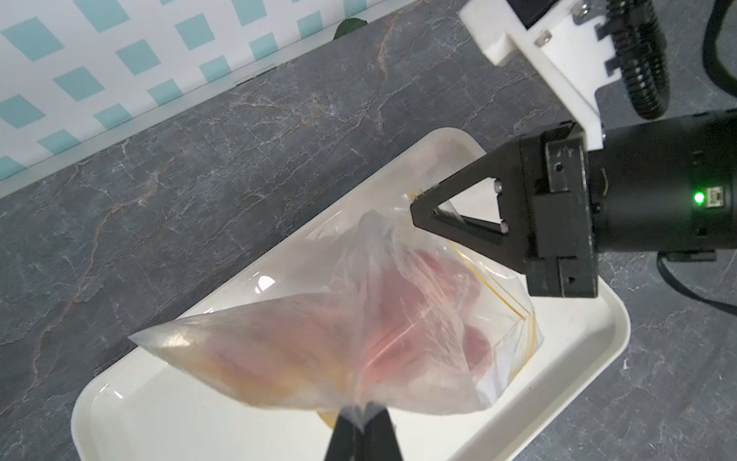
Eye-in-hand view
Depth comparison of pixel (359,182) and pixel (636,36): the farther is pixel (359,182).
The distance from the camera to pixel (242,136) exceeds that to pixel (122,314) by 53 mm.
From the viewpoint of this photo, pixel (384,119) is 370 mm away.
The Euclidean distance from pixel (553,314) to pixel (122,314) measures 370 mm.
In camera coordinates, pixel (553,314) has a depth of 307 mm.
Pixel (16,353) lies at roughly 303 mm from the camera.
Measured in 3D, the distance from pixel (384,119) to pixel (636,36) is 237 mm.
